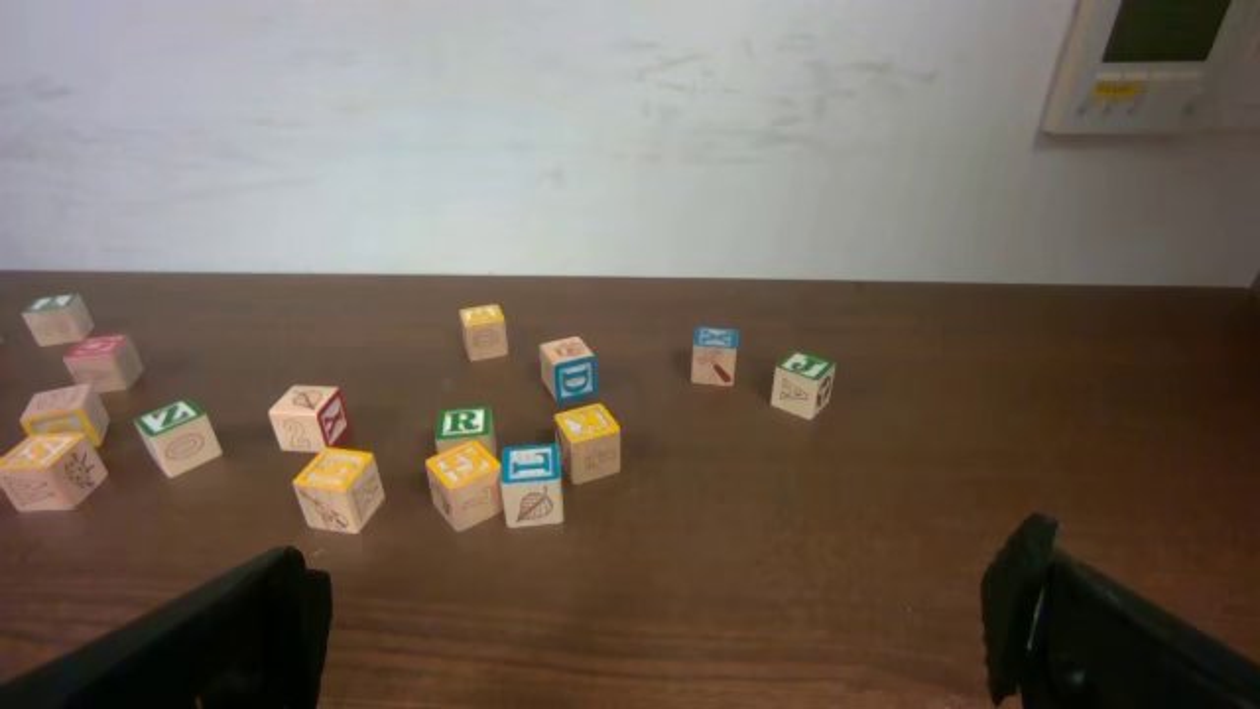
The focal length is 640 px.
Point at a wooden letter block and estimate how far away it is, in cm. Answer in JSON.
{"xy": [461, 469], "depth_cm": 33.4}
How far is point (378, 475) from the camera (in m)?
0.35
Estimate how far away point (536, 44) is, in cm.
54.8
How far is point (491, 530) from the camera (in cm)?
33.8
